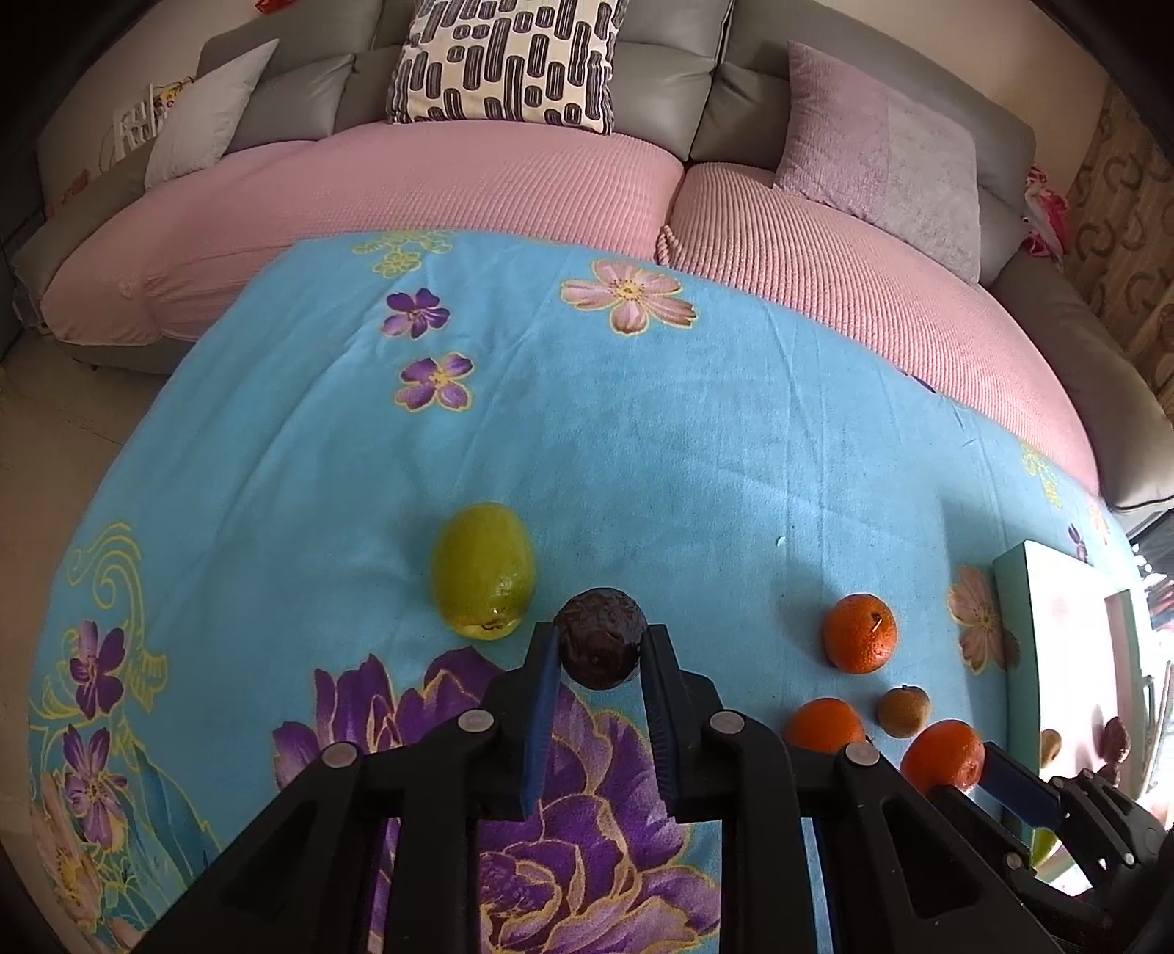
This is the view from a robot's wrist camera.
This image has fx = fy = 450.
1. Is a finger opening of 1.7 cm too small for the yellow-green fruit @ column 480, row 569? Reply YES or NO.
YES
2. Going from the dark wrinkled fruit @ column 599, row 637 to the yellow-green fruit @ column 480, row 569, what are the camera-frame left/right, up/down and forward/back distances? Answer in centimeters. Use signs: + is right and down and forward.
[-3.9, -1.8, 1.6]
